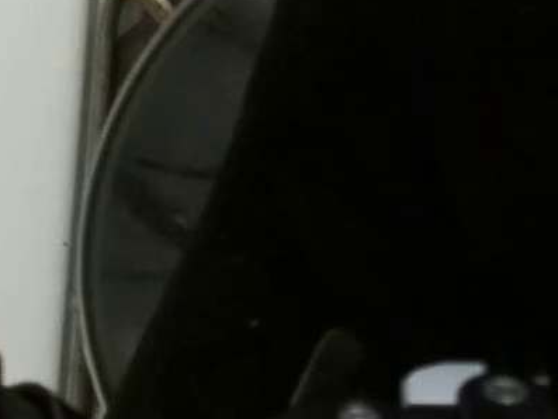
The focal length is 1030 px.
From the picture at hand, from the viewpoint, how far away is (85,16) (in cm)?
33.0

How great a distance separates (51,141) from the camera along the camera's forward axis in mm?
332

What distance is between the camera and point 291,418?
119mm

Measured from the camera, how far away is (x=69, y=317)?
1.107 ft

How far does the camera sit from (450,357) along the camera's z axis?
0.165 m

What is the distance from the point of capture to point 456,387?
5.46 inches

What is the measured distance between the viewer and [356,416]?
0.387 feet

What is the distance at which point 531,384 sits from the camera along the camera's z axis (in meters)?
0.128

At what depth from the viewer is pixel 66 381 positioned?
0.339 meters
